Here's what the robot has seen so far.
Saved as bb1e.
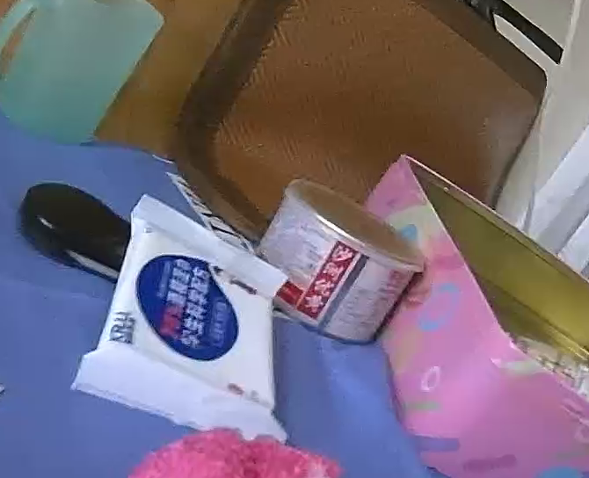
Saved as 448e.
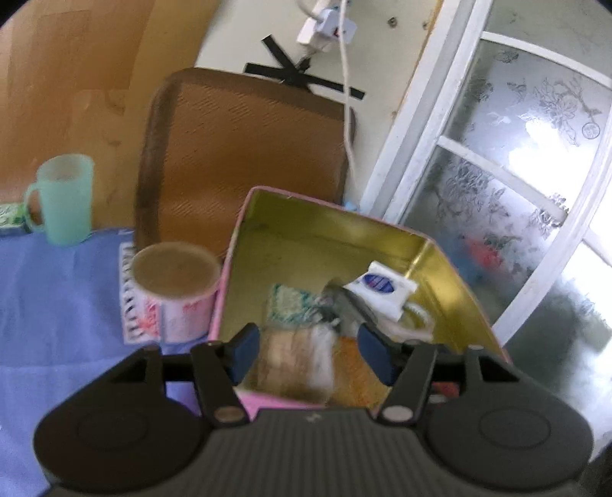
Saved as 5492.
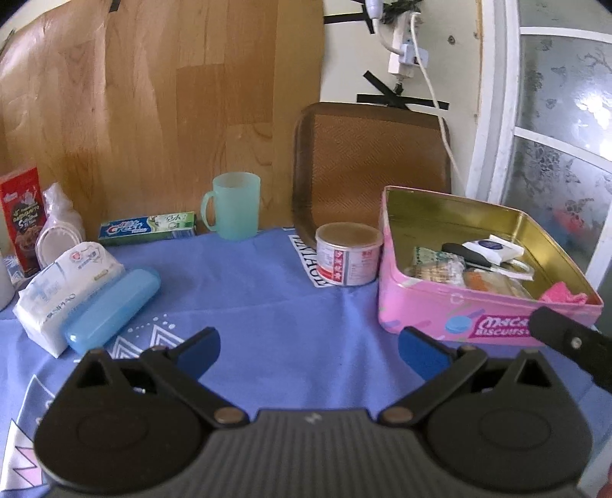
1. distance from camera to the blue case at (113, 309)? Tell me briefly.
Approximately 25.0 cm.
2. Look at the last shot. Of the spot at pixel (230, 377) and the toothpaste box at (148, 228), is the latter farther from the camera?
Yes.
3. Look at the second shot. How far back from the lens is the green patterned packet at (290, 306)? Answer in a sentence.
That's 27.0 cm.
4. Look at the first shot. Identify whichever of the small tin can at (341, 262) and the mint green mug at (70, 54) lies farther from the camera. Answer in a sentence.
The mint green mug sits farther back.
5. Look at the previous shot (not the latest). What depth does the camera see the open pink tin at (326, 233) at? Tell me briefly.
About 43.6 cm.
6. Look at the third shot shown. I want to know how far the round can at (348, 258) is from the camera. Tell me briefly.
Depth: 33.2 cm.
